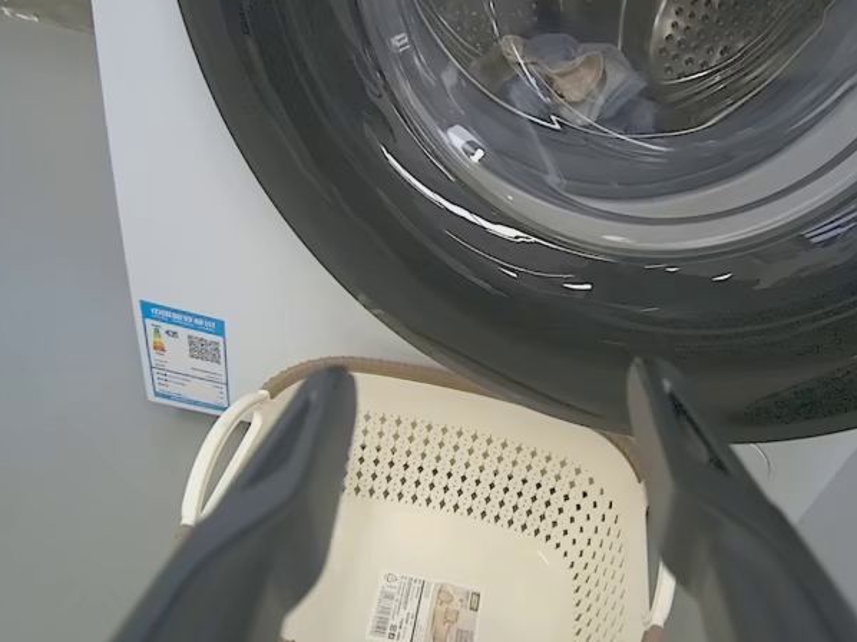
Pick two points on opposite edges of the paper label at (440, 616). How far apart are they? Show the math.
Physical size ≈ 7.3 cm
Opposite edges: (376, 604), (476, 623)
Apparent size = √((476 − 376)² + (623 − 604)²) = 102 px
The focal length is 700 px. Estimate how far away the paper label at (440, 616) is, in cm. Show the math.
Depth = focal length × physical size / apparent size = 700 × 7.3 / 102 = 50.1 cm
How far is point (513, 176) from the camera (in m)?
0.416
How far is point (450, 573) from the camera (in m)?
0.530
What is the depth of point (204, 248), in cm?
48.3
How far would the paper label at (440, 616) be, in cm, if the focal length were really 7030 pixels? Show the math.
Depth = focal length × physical size / apparent size = 7030 × 7.3 / 102 = 503.1 cm
